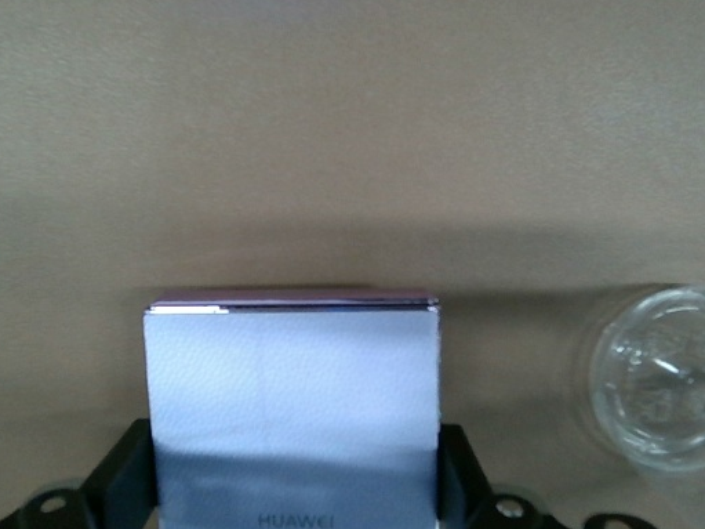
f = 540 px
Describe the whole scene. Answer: A pale, textured object with HUAWEI printed on it sits between the black fingers of a gripper at the bottom of the view. A clear, round, glass-like object is at the right edge. The surface behind them is plain tan with some soft shadows.
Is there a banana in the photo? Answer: No, there is no banana in view.
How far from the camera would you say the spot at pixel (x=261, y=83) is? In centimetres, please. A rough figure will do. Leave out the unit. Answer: 15
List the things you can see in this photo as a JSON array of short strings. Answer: ["pale blue HUAWEI-branded object", "clear round glass-like object", "black gripper fingers", "plain tan surface"]
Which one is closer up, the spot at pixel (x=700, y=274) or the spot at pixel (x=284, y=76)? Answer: spot at pixel (x=284, y=76)
